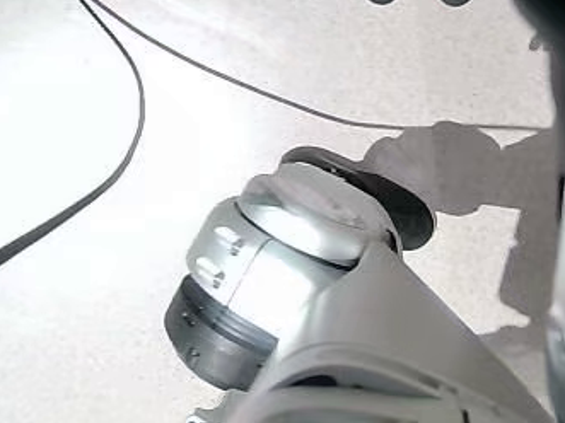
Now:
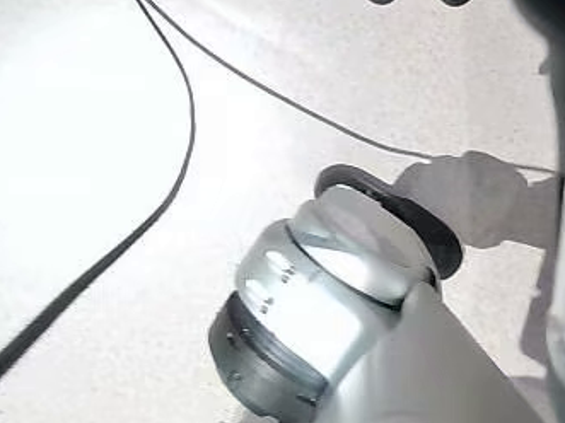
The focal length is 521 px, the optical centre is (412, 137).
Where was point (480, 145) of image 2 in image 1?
[443, 113]
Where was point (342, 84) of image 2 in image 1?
[296, 65]
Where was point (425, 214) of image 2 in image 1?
[395, 187]
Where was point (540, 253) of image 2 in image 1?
[513, 213]
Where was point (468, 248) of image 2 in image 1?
[439, 215]
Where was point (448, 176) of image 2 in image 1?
[414, 146]
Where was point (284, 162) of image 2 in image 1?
[245, 150]
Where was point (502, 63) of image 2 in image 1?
[455, 29]
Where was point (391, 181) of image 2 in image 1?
[358, 158]
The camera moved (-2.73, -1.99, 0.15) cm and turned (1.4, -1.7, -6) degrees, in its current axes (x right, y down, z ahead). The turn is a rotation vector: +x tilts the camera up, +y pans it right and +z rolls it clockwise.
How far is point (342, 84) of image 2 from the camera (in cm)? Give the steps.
Same point in image 1: (296, 65)
Lens distortion: small
Corrected for the turn = (296, 65) rotated by (-1.4, 1.7, 6) degrees = (320, 67)
Parallax in x = 320 - 342 = -22 px
Pixels from centre = 320 - 412 = -92 px
Depth = (focal length * move right - pixels from centre * move ahead) / parallax = (521 * (-2.73) - (-92) * 0.15) / (-22) = (-1422.33 - (-13.8)) / (-22) = -1408.53 / (-22) = 64.0 cm
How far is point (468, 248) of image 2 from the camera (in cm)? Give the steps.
Same point in image 1: (439, 215)
Lens distortion: small
Corrected for the turn = (439, 215) rotated by (-1.4, 1.7, 6) degrees = (446, 231)
Parallax in x = 446 - 468 = -22 px
Pixels from centre = 446 - 412 = 34 px
Depth = (focal length * move right - pixels from centre * move ahead) / parallax = (521 * (-2.73) - 34 * 0.15) / (-22) = (-1422.33 - 5.1) / (-22) = -1427.43 / (-22) = 64.9 cm
